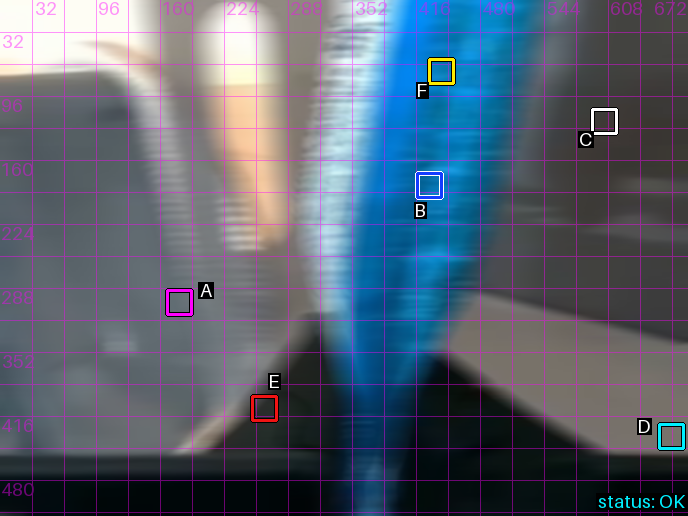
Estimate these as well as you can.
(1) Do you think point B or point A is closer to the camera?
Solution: point B
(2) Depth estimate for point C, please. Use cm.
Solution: 14.4 centimeters
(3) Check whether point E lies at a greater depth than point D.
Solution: no
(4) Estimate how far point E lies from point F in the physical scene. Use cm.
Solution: 4.4 centimeters
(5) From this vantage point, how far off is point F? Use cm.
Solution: 6.5 centimeters
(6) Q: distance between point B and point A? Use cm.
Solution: 20.5 centimeters
